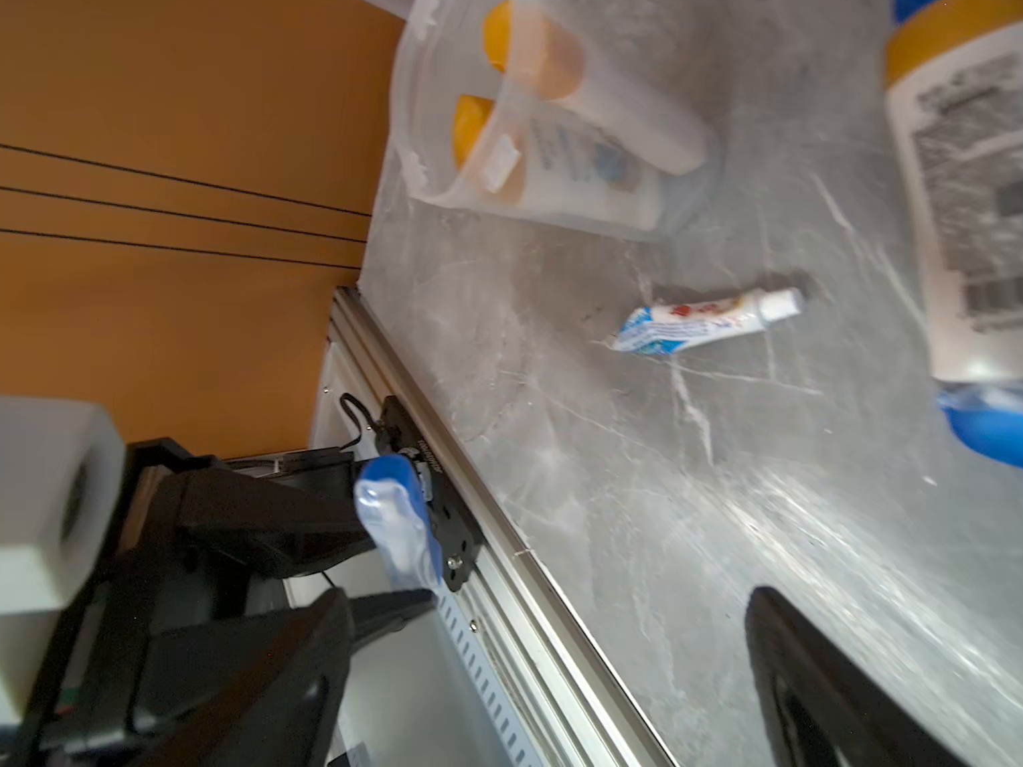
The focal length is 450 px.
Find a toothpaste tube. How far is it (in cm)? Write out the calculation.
Location: (666, 327)
Edges: (615, 336), (801, 308)
Apparent size = sqrt((801 - 615)^2 + (336 - 308)^2) = 188 px
Physical size: about 9.1 cm
Depth = focal length * physical size / apparent size = 450 * 9.1 / 188 = 21.8 cm
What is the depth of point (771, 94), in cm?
20.8
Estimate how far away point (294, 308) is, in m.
0.603
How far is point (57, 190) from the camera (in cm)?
41.5
